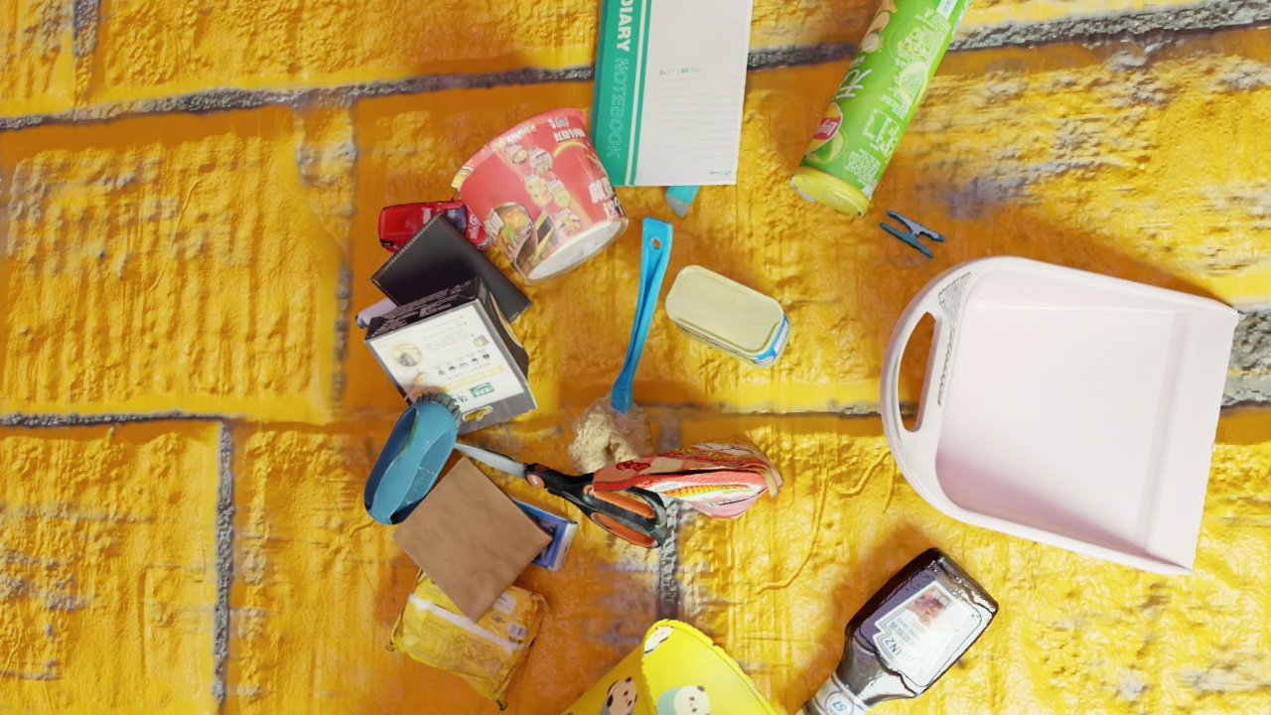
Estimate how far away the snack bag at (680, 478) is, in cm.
71.1
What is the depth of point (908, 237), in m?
0.781
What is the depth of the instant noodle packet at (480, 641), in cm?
82.9
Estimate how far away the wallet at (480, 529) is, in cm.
81.8
